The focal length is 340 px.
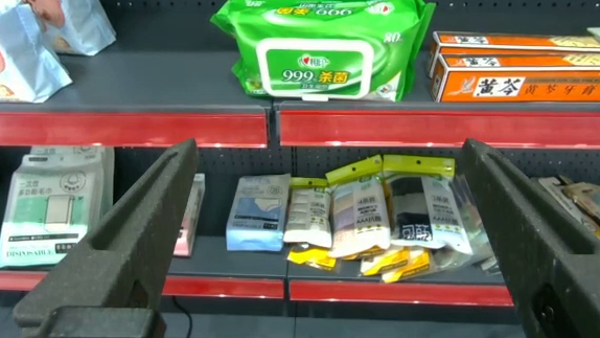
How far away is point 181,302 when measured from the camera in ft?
3.379

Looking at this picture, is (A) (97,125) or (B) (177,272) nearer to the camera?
(A) (97,125)

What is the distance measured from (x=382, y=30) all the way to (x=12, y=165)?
3.259 feet

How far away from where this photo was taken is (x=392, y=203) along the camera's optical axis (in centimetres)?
72.3

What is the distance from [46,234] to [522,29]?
93.8cm

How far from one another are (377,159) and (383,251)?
0.222m

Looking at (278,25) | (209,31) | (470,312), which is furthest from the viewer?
(470,312)

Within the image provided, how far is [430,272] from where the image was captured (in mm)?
654

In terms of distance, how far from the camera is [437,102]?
37.9cm

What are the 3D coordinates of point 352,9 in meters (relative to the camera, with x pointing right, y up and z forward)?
(0.049, 0.149, 0.322)

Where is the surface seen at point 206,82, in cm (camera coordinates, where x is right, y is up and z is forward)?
(-11.7, 10.9, 43.3)

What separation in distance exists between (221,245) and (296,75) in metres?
0.500

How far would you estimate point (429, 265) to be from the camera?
65.2cm

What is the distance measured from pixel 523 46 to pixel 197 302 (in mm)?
993

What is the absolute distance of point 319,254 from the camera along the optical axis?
0.716 m

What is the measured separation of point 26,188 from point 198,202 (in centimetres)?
35.1

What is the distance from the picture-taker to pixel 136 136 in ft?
1.312

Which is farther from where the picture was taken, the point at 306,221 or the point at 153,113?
the point at 306,221

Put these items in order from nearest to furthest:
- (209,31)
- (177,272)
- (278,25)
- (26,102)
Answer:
(278,25) < (26,102) < (209,31) < (177,272)

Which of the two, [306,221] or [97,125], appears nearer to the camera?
[97,125]

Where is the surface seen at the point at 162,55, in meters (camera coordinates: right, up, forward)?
(-0.196, 0.162, 0.492)

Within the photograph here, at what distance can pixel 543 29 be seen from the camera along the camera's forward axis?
0.514 m

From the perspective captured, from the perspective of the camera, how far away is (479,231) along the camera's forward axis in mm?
687
